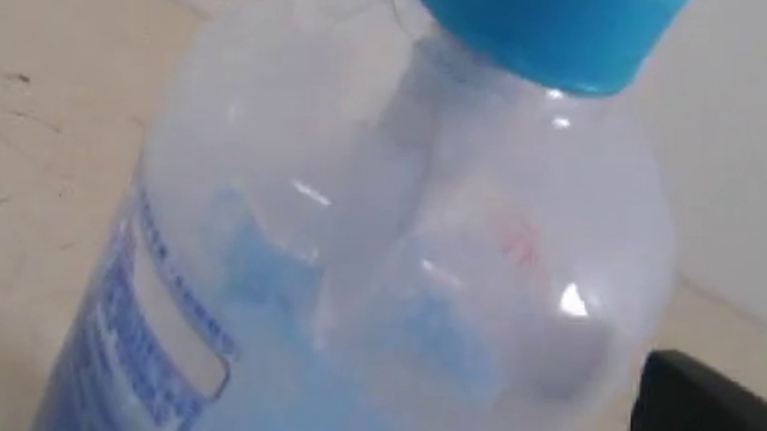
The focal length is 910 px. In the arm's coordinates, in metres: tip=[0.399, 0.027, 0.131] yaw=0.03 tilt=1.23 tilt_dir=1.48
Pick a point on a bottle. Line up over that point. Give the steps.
Bottle: pixel (369, 317)
Spot straight below the gripper: (269, 408)
Gap right in the picture ≈ 0.008 m
Gap up in the picture ≈ 0.005 m
Picture right, in the arm's axes = (cos(yaw), sin(yaw)) = (cos(0.03), sin(0.03)) = (1.000, 0.030)
Picture up, in the arm's axes = (-sin(yaw), cos(yaw)) = (-0.030, 1.000)
Move = gap right × picture right + gap up × picture up = 0.008 × (1.000, 0.030) + 0.005 × (-0.030, 1.000) = (0.008, 0.005) m
Goal = tip + move = (0.399, 0.027) + (0.008, 0.005) = (0.407, 0.032) m
Length of the move = √(0.008² + 0.005²) = 0.009 m
Lined up before the move (within 0.02 m)? 0.009 < 0.02, so yes
